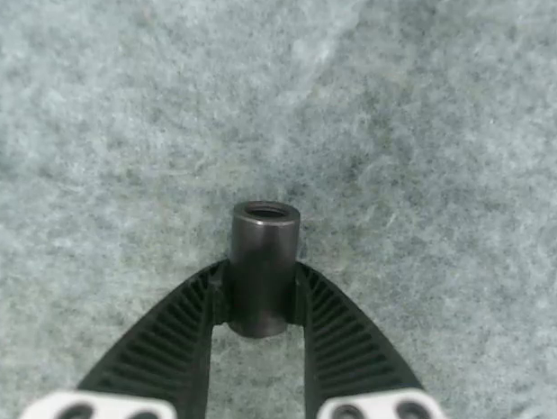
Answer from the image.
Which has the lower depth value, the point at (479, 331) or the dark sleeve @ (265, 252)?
dark sleeve @ (265, 252)
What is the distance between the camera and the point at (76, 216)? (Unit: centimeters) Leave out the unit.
12.9
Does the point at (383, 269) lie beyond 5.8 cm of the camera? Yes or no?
Yes
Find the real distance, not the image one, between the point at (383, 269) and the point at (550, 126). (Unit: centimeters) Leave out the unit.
7.5
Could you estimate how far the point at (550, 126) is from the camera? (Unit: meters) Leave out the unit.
0.140
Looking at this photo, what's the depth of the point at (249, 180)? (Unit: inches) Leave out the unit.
5.2
